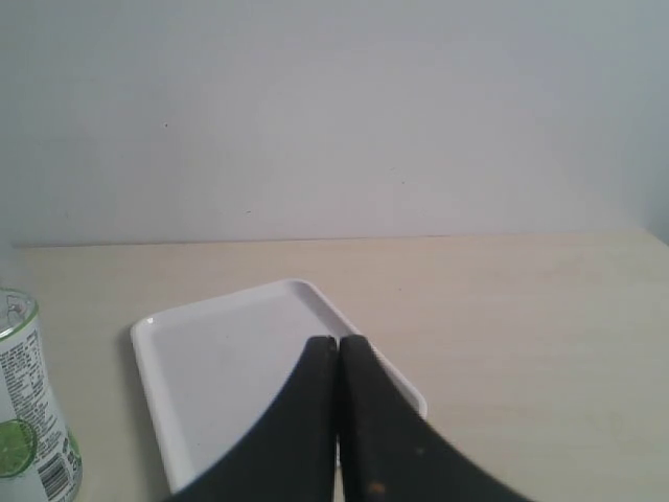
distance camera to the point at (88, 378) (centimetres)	44.5
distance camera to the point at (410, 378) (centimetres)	44.4
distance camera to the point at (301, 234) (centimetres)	70.7
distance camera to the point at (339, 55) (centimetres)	58.7
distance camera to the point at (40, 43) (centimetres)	57.4
